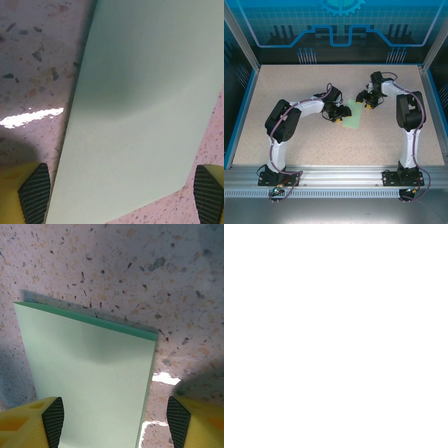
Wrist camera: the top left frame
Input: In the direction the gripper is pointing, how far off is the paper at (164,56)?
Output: approx. 3.7 centimeters
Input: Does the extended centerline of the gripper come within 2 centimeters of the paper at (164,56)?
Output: nope
